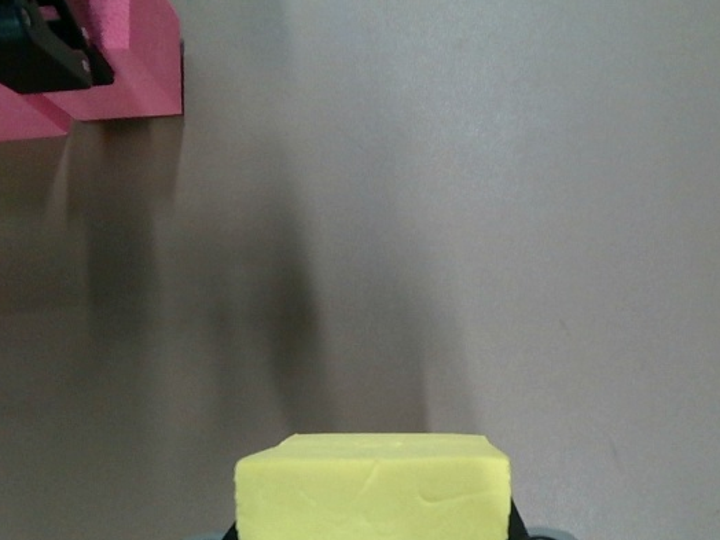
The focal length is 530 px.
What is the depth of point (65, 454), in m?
0.27
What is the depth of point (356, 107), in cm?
30.4
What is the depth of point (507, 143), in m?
0.29
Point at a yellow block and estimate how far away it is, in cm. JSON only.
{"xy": [373, 533], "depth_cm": 10.8}
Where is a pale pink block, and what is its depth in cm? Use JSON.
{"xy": [132, 18], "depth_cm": 24.9}
